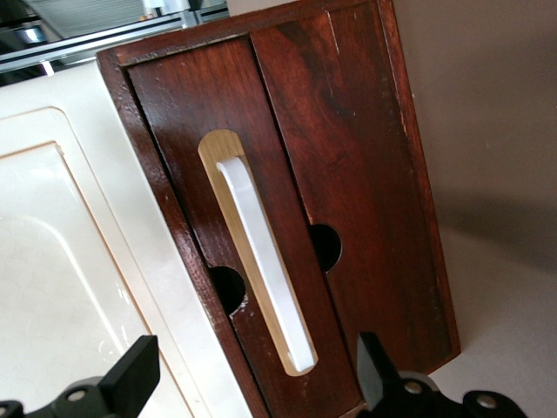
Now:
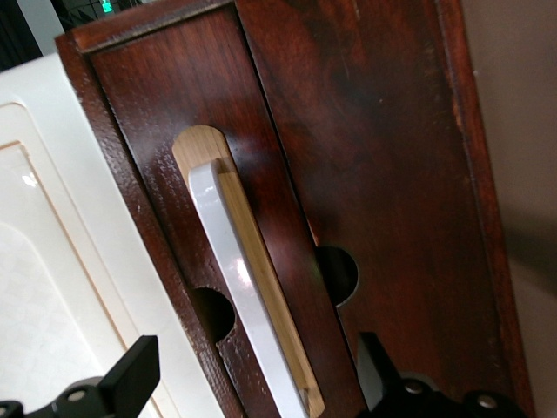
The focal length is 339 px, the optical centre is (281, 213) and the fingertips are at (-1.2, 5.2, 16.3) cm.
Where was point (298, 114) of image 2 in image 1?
[297, 122]
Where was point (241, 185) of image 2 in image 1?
[253, 178]
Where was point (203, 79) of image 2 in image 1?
[223, 92]
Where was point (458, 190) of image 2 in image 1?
[406, 178]
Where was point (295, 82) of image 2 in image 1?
[294, 97]
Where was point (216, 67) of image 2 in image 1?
[233, 83]
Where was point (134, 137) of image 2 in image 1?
[164, 138]
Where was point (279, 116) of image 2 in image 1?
[283, 123]
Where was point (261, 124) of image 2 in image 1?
[268, 129]
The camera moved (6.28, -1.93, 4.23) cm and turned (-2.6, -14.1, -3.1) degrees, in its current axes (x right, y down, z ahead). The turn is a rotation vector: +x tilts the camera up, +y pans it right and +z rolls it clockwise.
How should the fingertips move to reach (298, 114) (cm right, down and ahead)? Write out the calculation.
In image 1: (297, 122)
Lens distortion: small
Without the rotation = (297, 122) rotated by (2.6, 14.1, 3.1) degrees = (390, 104)
Parallax in x = 390 − 298 = 92 px
Pixels from centre = 390 − 281 = 109 px
Depth = (focal length × move right − pixels from centre × move ahead) / parallax = (339 × 6.28 − 109 × 4.23) / 92 = (2128.92 − 461.07) / 92 = 1667.85 / 92 = 18.1 cm
Right of the camera = (x − centre x) × depth / focal length = (298 − 281) × 18.1 / 339 = 0.9 cm
Down from the camera = (y − centre y) × depth / focal length = (114 − 213) × 18.1 / 339 = -5.3 cm
From the fingertips = (right, down, depth) − fingertips = (0.9, -5.3, 18.1) − (-1.2, 5.2, 16.3) = (2.1, -10.5, 1.8) cm
Between the fingers? no
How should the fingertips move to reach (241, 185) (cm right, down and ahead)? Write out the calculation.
In image 1: (253, 178)
Lens distortion: small
Without the rotation = (253, 178) rotated by (2.6, 14.1, 3.1) degrees = (339, 163)
Parallax in x = 339 − 241 = 98 px
Pixels from centre = 339 − 281 = 58 px
Depth = (focal length × move right − pixels from centre × move ahead) / parallax = (339 × 6.28 − 58 × 4.23) / 98 = (2128.92 − 245.34) / 98 = 1883.58 / 98 = 19.2 cm
Right of the camera = (x − centre x) × depth / focal length = (241 − 281) × 19.2 / 339 = -2.3 cm
Down from the camera = (y − centre y) × depth / focal length = (185 − 213) × 19.2 / 339 = -1.6 cm
From the fingertips = (right, down, depth) − fingertips = (-2.3, -1.6, 19.2) − (-1.2, 5.2, 16.3) = (-1.1, -6.8, 2.9) cm
Between the fingers? no
